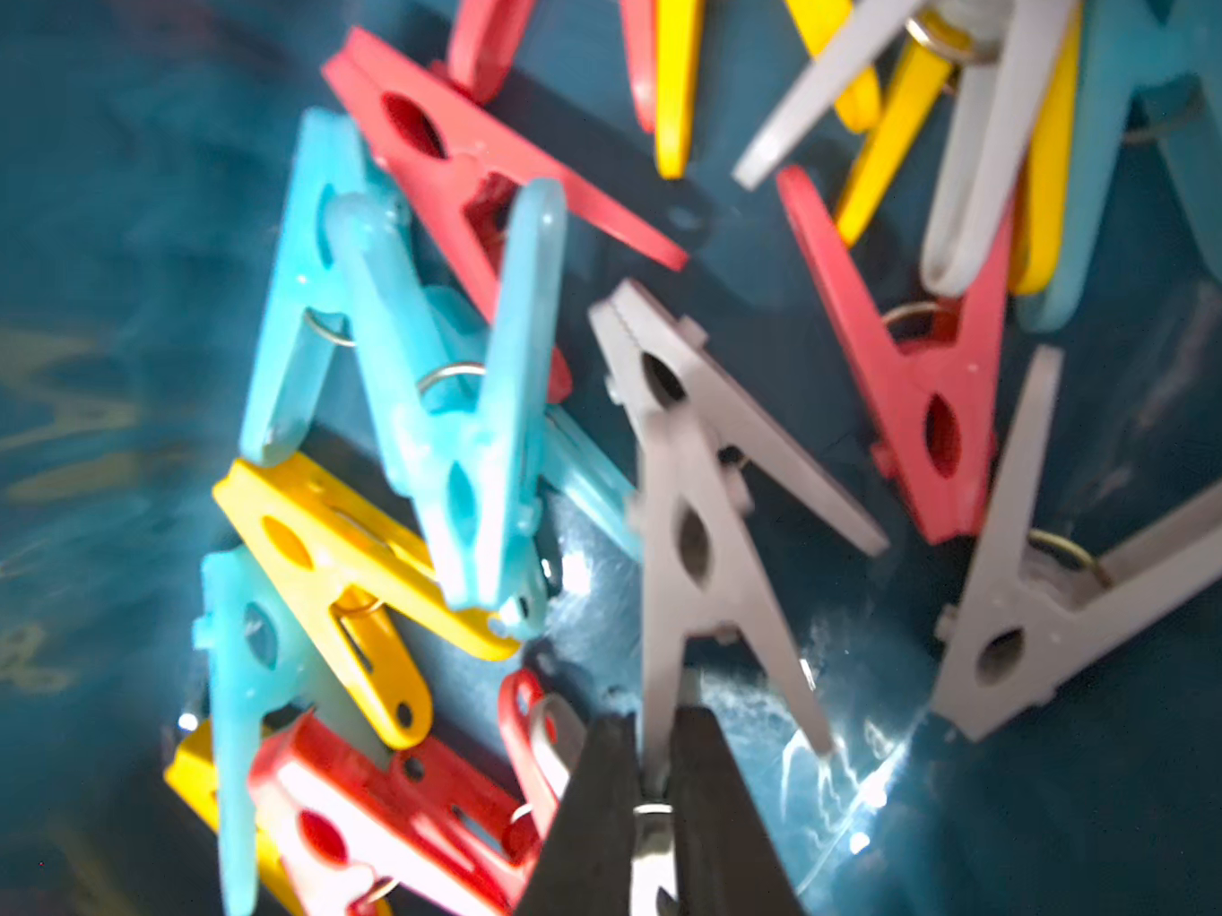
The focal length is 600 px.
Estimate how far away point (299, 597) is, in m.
0.104
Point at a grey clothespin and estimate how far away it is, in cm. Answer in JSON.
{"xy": [1037, 620], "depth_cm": 8.7}
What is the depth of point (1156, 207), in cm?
8.8
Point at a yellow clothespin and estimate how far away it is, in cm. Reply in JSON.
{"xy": [344, 561], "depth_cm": 10.1}
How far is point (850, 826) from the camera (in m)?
0.113
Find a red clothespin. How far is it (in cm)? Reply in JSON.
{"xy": [457, 161], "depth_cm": 8.6}
